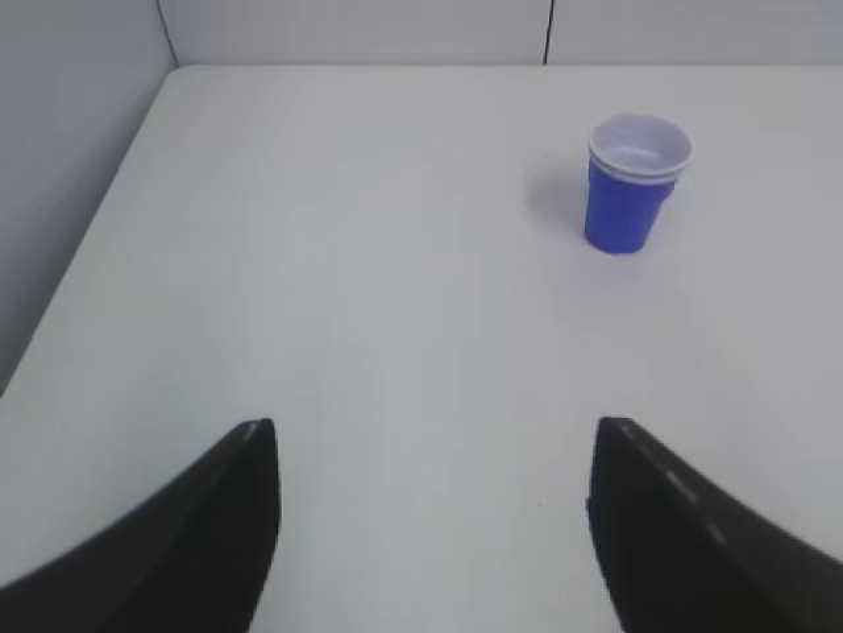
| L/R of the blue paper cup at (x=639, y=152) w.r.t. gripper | right |
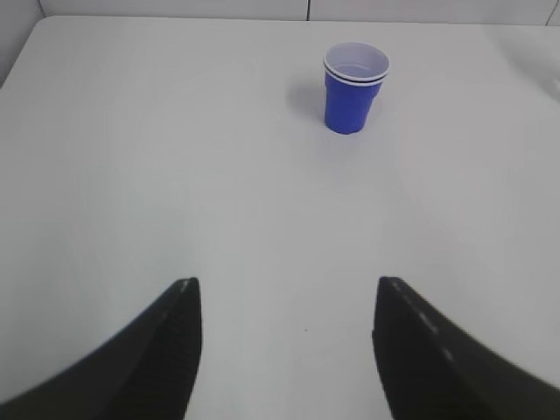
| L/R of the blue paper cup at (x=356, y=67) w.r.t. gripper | right |
